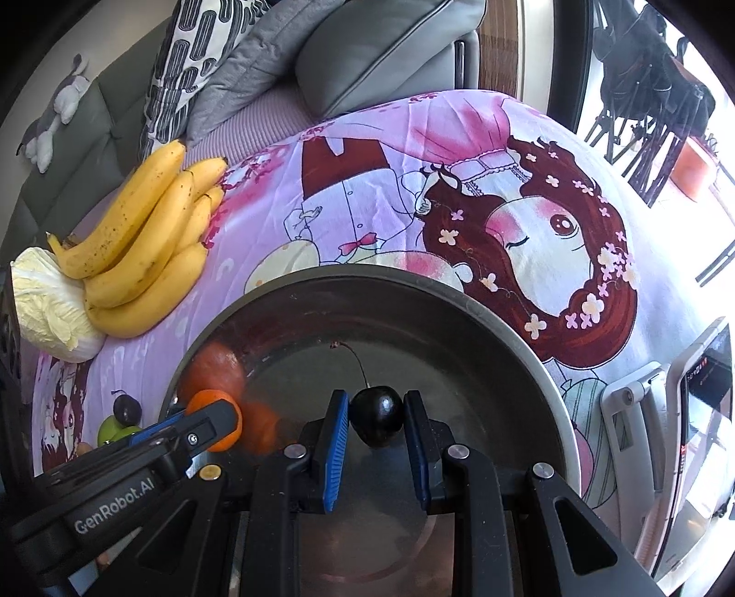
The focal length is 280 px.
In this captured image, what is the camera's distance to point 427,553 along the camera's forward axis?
10.8 cm

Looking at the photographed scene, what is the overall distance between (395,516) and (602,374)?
0.456ft

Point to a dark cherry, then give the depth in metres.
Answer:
(378,413), 0.112 metres

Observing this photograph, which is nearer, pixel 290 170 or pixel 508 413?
pixel 508 413

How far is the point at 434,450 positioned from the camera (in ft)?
0.261

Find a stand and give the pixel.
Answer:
(636, 444)

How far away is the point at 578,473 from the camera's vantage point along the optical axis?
81 millimetres

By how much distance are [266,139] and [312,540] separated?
44.7cm

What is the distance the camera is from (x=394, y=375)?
14.9 cm

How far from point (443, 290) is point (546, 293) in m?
0.070

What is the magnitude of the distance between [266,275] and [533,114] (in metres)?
0.332

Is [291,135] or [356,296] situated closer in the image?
[356,296]

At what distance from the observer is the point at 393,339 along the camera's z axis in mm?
152

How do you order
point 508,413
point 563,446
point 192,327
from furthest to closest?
point 192,327 > point 508,413 > point 563,446

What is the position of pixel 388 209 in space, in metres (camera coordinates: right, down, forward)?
(0.011, -0.083, 0.193)

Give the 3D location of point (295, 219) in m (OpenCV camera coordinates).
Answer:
(-0.063, -0.086, 0.214)

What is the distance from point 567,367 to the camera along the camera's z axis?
0.125m

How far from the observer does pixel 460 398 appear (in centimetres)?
13.5

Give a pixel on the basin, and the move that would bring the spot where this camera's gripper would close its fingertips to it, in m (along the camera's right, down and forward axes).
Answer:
(460,294), offset (0.039, -0.050, -0.005)

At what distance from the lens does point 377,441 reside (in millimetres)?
116
